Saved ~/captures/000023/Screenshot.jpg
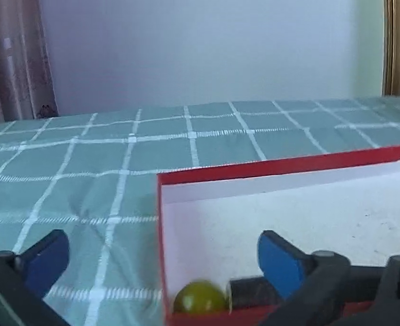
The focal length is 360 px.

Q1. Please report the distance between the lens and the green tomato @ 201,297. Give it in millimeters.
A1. Around 202 millimetres

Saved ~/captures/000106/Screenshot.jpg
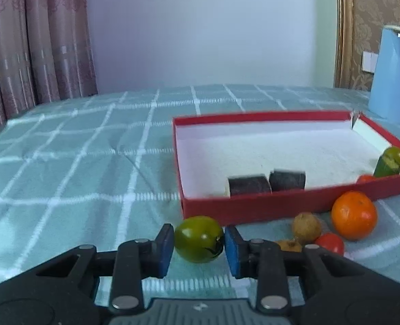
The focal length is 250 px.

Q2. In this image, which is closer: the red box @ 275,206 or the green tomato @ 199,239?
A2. The green tomato

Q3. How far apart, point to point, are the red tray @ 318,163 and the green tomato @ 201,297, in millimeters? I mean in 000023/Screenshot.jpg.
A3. Around 224 millimetres

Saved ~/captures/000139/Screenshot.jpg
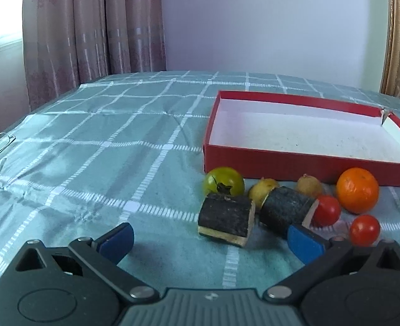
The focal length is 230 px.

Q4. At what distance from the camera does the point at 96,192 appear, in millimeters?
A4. Around 206 millimetres

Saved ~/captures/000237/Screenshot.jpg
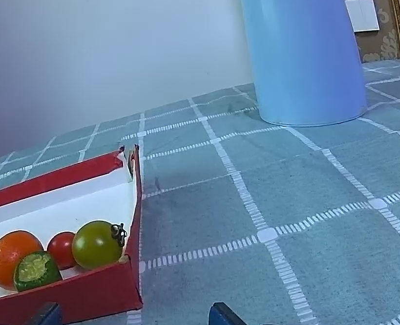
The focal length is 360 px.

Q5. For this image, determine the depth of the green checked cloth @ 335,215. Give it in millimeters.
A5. Around 236 millimetres

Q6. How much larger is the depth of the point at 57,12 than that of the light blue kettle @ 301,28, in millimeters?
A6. Around 666 millimetres

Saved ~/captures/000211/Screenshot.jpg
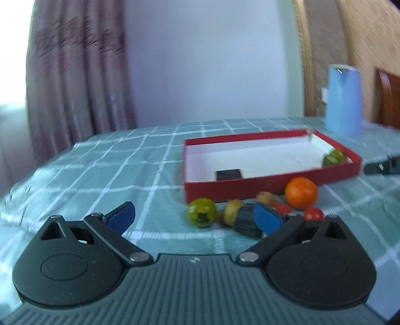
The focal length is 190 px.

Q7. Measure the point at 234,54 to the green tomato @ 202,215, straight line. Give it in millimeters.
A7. Around 1136 millimetres

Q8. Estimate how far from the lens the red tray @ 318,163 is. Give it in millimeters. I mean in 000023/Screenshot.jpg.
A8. Around 371 millimetres

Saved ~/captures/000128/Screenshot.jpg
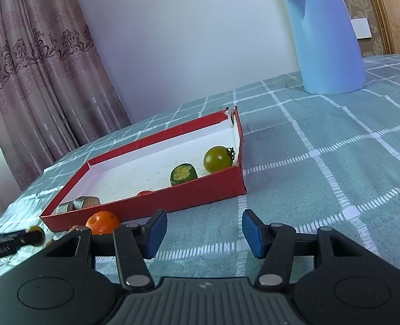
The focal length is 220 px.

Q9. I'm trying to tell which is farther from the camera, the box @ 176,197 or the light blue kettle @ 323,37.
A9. The light blue kettle

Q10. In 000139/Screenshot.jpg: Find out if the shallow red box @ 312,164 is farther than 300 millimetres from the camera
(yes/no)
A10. No

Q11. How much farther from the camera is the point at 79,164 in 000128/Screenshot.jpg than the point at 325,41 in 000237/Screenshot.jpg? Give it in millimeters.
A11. 196 millimetres

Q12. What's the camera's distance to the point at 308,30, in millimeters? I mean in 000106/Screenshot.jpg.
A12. Around 951 millimetres

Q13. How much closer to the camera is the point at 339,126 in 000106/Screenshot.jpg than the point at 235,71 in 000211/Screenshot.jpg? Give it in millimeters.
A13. 692 millimetres

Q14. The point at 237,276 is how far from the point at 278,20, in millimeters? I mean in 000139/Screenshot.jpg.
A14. Around 1165 millimetres

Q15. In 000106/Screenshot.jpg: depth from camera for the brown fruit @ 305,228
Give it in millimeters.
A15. Around 176 millimetres

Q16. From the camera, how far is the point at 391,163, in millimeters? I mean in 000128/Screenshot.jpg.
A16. Around 161 millimetres

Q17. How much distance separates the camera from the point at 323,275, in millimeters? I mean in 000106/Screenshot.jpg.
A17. Around 69 millimetres

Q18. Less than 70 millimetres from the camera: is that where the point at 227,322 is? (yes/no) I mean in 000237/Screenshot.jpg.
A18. No

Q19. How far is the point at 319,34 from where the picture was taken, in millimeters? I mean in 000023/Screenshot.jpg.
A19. Around 1048 millimetres

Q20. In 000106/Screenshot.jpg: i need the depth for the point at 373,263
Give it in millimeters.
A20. Around 156 millimetres

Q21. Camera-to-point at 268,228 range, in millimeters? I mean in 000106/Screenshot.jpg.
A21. Around 202 millimetres

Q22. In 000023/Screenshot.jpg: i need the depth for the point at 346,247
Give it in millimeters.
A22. Around 280 millimetres

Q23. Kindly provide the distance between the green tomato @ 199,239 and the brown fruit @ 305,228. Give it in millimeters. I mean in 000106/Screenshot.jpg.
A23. Around 89 millimetres

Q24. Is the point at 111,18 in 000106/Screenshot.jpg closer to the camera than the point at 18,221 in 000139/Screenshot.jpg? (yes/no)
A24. No

